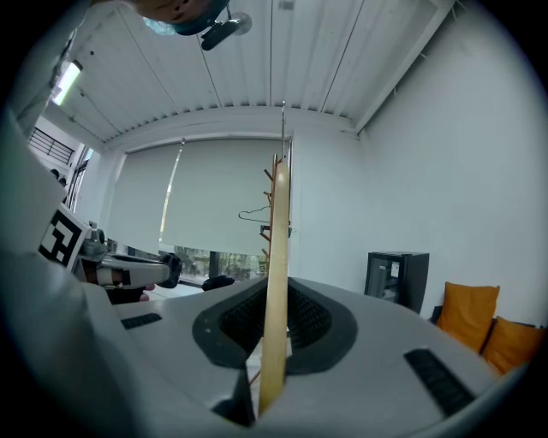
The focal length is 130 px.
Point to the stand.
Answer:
(267, 175)

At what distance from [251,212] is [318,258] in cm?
94.7

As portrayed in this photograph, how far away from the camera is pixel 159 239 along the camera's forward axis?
1.466m

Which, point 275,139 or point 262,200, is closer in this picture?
point 262,200

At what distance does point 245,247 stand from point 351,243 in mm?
1233

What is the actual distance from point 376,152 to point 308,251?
5.015 ft

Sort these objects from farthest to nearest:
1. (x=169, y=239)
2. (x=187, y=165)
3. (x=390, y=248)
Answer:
(x=187, y=165) > (x=169, y=239) > (x=390, y=248)

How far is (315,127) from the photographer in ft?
5.292

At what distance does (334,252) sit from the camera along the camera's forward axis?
1295 mm

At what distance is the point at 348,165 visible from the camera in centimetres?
150.0

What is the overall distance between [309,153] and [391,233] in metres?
1.342

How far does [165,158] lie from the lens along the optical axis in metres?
1.718

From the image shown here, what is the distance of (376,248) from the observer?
126.5cm

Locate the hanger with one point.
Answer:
(242, 216)

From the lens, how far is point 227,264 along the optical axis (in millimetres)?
1606

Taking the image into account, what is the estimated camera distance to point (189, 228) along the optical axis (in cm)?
150.8

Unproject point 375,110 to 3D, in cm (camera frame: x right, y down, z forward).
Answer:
(127.4, -133.5, 112.7)

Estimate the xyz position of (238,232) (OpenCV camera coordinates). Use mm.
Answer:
(-458, 216, 1516)
